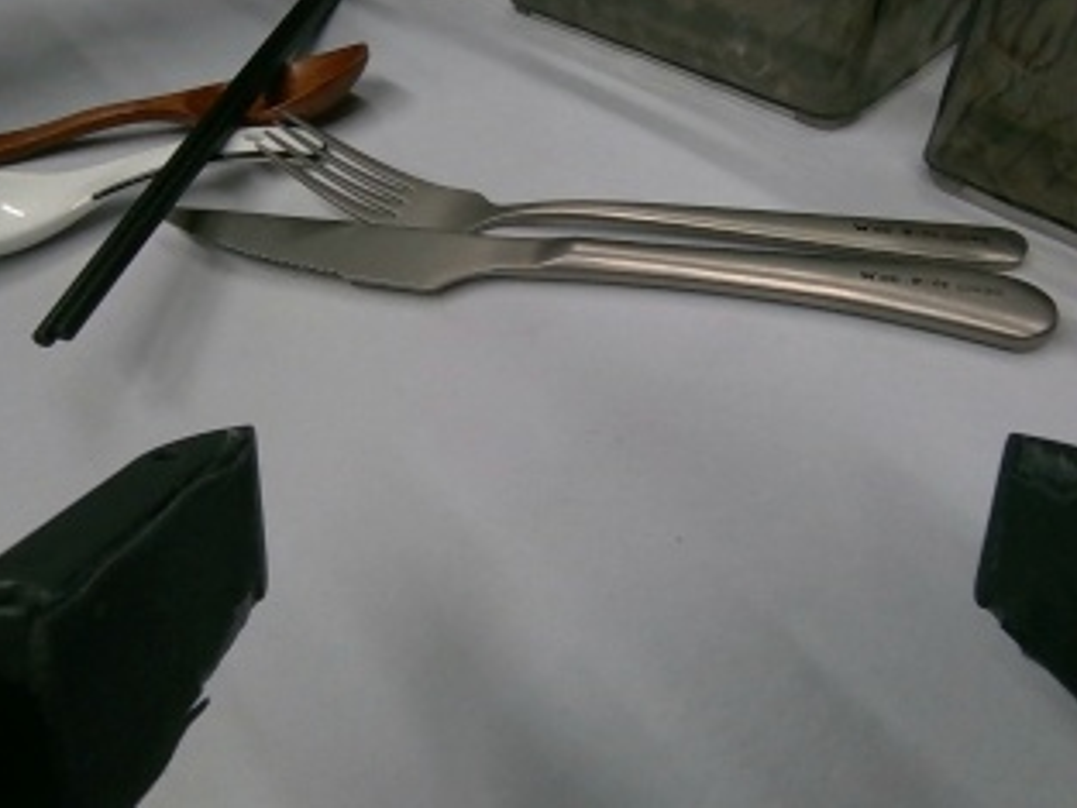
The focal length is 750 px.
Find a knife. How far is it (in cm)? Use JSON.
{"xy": [972, 304], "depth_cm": 15.6}
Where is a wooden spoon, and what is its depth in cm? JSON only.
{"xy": [318, 77], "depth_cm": 23.7}
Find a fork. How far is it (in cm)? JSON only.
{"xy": [363, 187], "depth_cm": 21.6}
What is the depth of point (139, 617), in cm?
6.1
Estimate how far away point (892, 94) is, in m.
0.215
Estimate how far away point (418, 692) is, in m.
0.124
